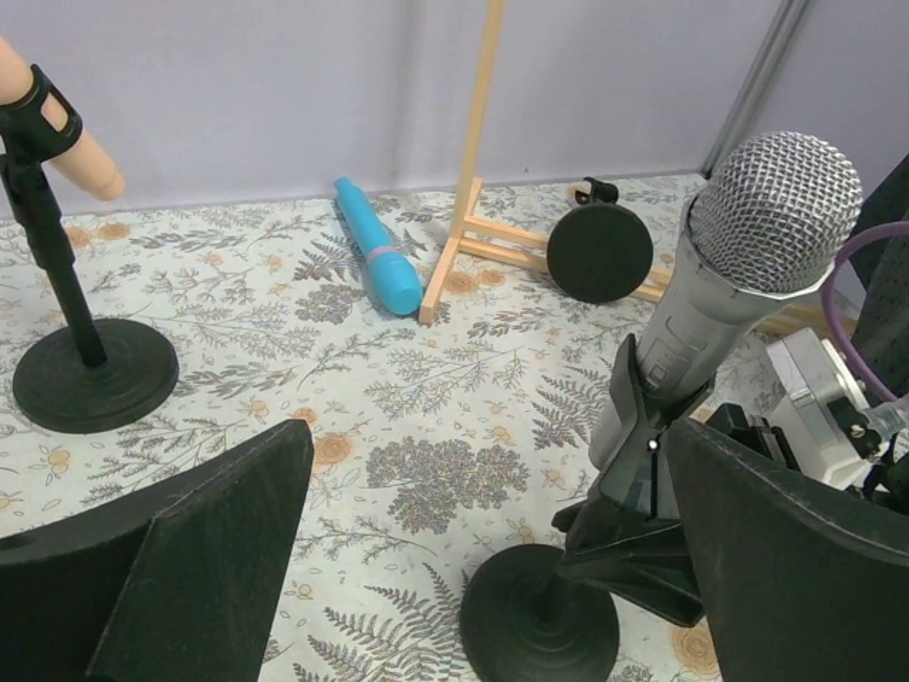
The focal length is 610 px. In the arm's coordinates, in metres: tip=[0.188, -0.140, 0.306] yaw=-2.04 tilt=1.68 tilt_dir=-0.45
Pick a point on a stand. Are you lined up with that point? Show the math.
Stand: pixel (95, 372)
Spot straight below the gripper: below the picture
Offset right in the picture ≈ -0.261 m
Offset up in the picture ≈ 0.228 m
Picture right, in the arm's axes = (cos(yaw), sin(yaw)) = (cos(-2.04), sin(-2.04)) = (-0.452, -0.892)
Picture up, in the arm's axes = (-sin(yaw), cos(yaw)) = (0.892, -0.452)
Move = offset right × picture right + offset up × picture up = -0.261 × (-0.452, -0.892) + 0.228 × (0.892, -0.452) = (0.321, 0.130) m
Goal = tip + move = (0.188, -0.140) + (0.321, 0.130) = (0.509, -0.010) m
Length of the move = √(0.321² + 0.130²) = 0.346 m
Lined up (within 0.02 m)? 0.346 ≥ 0.02, so no
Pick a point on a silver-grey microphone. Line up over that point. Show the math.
Silver-grey microphone: pixel (769, 216)
Spot straight below the gripper: below the picture
Offset right in the picture ≈ 0.072 m
Offset up in the picture ≈ 0.058 m
Picture right, in the arm's axes = (cos(yaw), sin(yaw)) = (cos(-2.04), sin(-2.04)) = (-0.452, -0.892)
Picture up, in the arm's axes = (-sin(yaw), cos(yaw)) = (0.892, -0.452)
Move = offset right × picture right + offset up × picture up = 0.072 × (-0.452, -0.892) + 0.058 × (0.892, -0.452) = (0.019, -0.090) m
Goal = tip + move = (0.188, -0.140) + (0.019, -0.090) = (0.207, -0.230) m
Length of the move = √(0.019² + (-0.090)²) = 0.092 m
Lined up before the move (within 0.02 m)? 0.092 ≥ 0.02, so no
